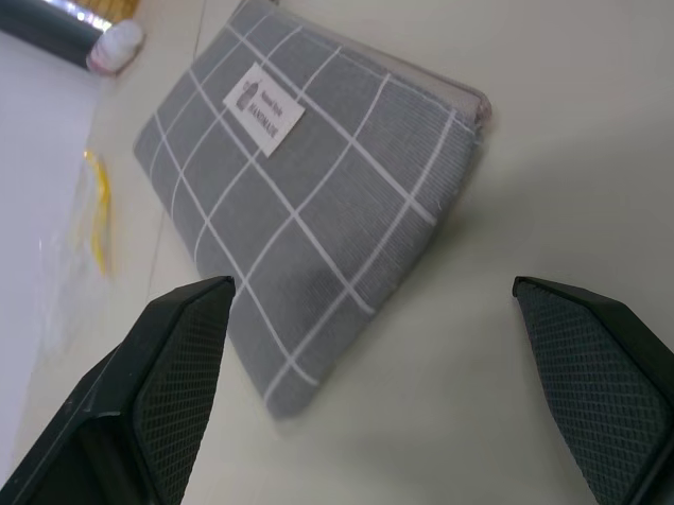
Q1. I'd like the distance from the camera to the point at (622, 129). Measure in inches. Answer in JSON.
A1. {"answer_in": 3.6}

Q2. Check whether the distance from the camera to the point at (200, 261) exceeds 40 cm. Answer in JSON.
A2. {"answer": false}

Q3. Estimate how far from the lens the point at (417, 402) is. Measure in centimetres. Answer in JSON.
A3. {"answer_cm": 11.0}

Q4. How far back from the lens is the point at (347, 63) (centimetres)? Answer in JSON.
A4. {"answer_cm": 15.1}

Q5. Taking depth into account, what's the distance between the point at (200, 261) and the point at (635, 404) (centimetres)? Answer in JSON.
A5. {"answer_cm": 16.8}

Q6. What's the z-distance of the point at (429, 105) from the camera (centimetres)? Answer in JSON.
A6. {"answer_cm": 12.1}

